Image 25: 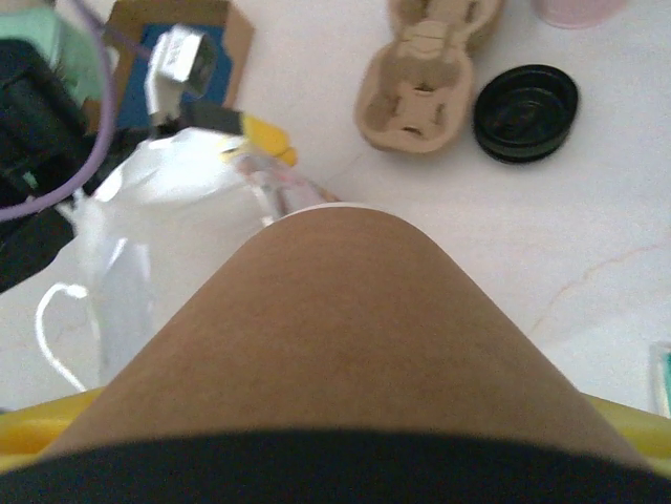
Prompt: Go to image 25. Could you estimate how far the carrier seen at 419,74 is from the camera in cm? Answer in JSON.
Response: {"value_cm": 41.1}

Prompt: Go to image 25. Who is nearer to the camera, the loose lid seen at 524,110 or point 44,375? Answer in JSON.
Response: {"value": "loose lid seen at 524,110"}

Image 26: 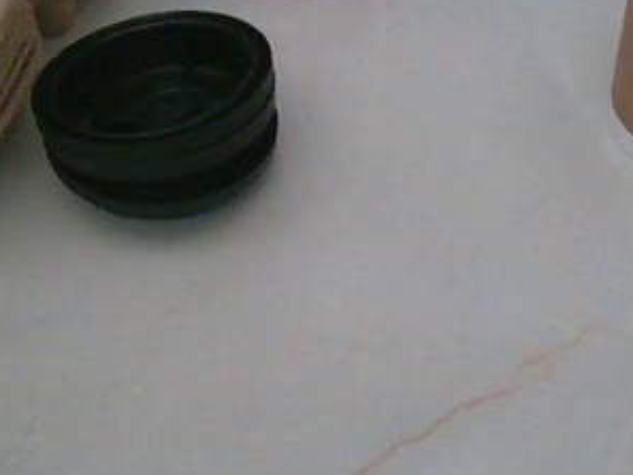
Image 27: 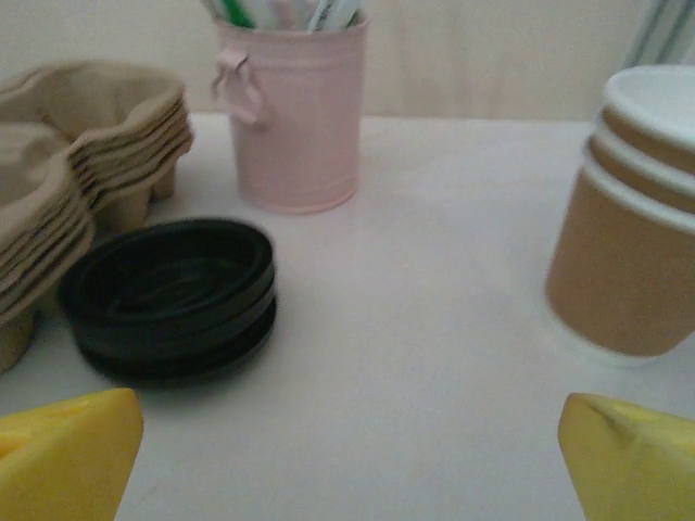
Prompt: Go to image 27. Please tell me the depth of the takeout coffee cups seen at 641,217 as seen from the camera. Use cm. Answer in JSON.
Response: {"value_cm": 15.5}

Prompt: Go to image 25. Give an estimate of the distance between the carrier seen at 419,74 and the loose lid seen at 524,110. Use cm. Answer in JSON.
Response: {"value_cm": 10.8}

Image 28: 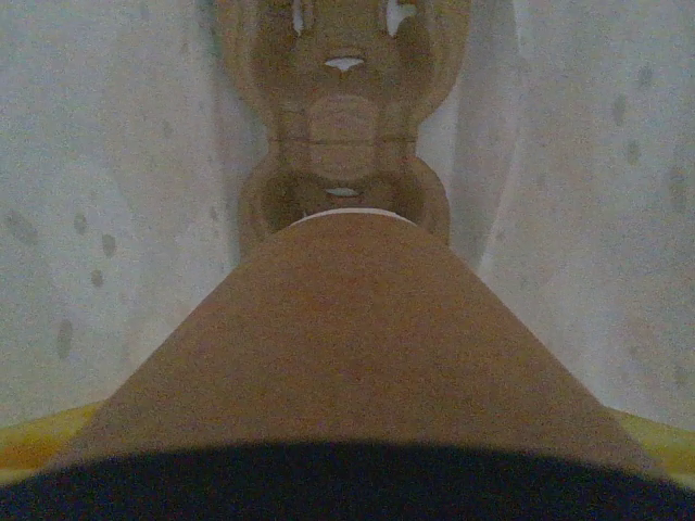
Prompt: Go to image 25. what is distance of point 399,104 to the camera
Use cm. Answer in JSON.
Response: {"value_cm": 43.0}

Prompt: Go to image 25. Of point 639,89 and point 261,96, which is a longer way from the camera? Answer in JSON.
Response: {"value": "point 261,96"}

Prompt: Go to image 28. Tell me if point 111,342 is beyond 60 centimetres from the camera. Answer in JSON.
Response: {"value": false}

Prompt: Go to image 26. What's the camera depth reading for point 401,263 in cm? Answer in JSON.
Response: {"value_cm": 31.7}

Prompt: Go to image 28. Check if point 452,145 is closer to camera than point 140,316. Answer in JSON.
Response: {"value": true}

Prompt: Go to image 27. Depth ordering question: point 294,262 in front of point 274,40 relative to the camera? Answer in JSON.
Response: {"value": false}

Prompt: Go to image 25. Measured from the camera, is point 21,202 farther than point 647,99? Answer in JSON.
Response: {"value": false}

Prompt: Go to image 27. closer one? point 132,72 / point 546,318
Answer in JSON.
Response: {"value": "point 546,318"}

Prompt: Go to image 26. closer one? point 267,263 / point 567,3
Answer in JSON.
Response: {"value": "point 267,263"}

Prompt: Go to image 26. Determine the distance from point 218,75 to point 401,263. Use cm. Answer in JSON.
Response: {"value_cm": 10.7}

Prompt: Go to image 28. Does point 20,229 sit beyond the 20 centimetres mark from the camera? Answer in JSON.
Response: {"value": true}

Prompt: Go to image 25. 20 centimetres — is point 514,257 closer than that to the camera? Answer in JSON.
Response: {"value": false}

